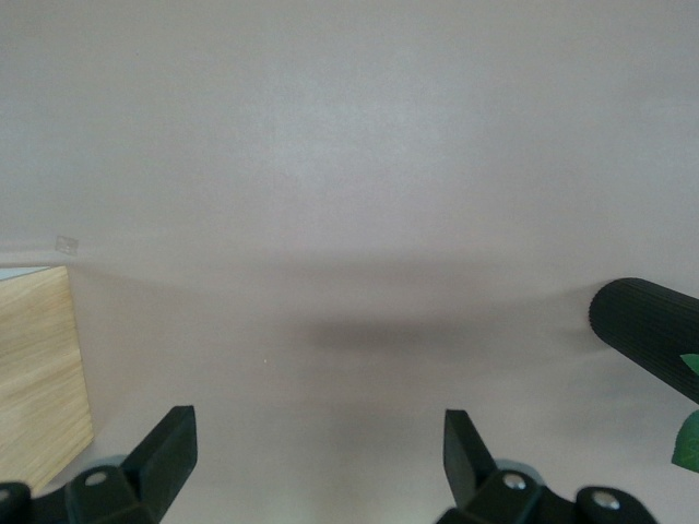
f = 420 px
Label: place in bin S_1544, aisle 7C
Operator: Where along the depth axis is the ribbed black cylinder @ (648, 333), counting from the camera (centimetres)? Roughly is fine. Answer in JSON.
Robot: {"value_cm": 44}
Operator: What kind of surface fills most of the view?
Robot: A plain, pale, smooth surface
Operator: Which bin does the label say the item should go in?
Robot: The label says it should go in bin S_1544.
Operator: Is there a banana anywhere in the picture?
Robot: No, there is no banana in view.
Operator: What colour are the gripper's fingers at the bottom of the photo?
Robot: Black
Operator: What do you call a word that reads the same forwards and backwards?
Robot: A palindrome
